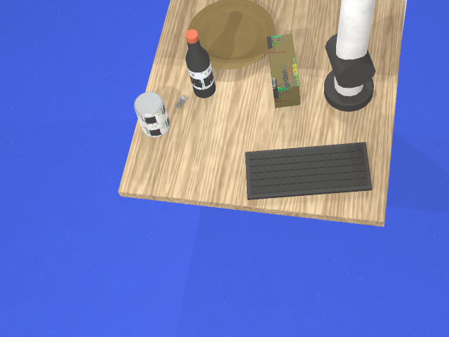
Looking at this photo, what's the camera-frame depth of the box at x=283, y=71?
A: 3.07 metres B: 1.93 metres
B: 1.93 metres
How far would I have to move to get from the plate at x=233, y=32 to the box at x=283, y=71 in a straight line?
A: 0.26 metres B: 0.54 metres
A: 0.26 metres
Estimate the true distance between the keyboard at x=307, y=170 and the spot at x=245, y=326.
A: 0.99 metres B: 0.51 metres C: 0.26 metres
A: 0.99 metres
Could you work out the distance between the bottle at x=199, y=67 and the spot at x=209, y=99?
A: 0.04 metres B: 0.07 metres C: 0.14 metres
C: 0.14 metres
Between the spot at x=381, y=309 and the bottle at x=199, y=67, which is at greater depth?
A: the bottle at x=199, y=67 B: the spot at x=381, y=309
B: the spot at x=381, y=309
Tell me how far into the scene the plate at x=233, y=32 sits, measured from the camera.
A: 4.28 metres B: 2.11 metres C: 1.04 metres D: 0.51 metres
B: 2.11 metres
